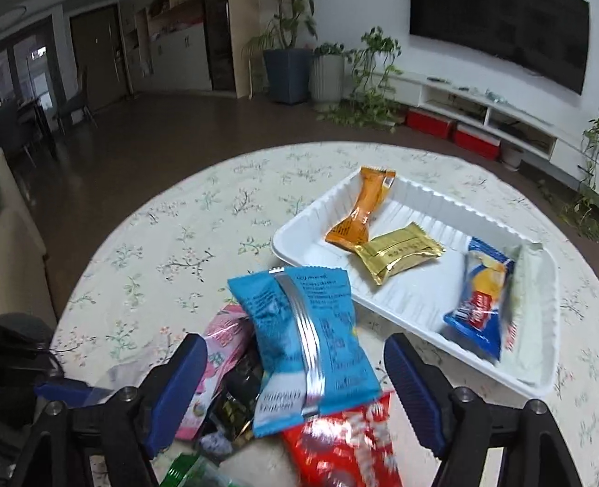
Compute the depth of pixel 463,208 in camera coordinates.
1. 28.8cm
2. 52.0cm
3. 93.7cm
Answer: 1. 28.8cm
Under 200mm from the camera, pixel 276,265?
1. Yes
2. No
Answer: 2. No
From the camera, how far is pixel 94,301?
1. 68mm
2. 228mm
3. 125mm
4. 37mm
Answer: 2. 228mm
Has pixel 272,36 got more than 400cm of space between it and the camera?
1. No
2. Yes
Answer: 1. No
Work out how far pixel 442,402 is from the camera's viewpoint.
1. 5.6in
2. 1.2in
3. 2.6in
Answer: 3. 2.6in
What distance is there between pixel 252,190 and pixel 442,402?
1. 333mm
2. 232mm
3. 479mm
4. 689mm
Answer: 1. 333mm
